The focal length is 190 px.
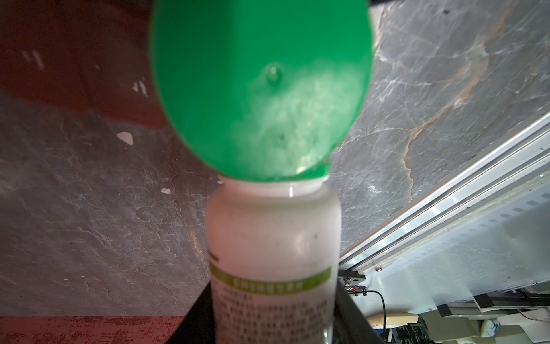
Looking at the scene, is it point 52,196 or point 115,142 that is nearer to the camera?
point 115,142

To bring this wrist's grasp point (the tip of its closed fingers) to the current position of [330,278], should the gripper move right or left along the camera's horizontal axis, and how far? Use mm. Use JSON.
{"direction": "right", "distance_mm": 19}

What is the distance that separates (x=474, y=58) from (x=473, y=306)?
0.786m

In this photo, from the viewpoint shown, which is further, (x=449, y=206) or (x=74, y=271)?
(x=74, y=271)

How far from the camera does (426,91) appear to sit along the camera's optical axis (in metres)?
0.107

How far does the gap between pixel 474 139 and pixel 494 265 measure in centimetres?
35.1

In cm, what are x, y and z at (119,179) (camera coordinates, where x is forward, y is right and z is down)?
(13.9, -11.0, 0.6)

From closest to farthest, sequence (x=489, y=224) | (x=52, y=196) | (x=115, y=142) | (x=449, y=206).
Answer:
(x=115, y=142) → (x=52, y=196) → (x=449, y=206) → (x=489, y=224)

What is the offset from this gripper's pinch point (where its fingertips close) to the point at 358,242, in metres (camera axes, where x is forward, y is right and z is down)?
(0.145, 0.107, 0.032)

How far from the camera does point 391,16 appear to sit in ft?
0.271

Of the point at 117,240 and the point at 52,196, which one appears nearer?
the point at 52,196

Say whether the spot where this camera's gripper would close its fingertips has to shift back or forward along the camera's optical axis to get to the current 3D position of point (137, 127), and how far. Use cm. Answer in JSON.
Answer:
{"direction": "forward", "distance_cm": 1.7}

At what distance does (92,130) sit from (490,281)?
0.675m

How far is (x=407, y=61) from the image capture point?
3.77 inches

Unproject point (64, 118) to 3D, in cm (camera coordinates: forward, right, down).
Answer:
(10.5, -11.3, -2.7)

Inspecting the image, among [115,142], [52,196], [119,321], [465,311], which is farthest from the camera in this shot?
[465,311]

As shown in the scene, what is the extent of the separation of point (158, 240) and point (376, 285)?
0.380 metres

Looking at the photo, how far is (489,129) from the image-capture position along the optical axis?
12.8cm

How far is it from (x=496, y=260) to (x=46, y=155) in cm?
55.3

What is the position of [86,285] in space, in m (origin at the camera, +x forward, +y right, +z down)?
(0.285, -0.274, 0.158)

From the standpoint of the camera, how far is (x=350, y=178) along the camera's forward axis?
15.5 centimetres

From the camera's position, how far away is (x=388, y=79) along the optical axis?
10.1cm

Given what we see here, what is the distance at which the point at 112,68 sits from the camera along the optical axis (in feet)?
0.227

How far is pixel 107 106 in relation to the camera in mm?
79

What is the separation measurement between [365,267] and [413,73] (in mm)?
283

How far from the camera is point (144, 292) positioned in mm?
321

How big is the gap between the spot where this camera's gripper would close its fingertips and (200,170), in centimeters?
8.5
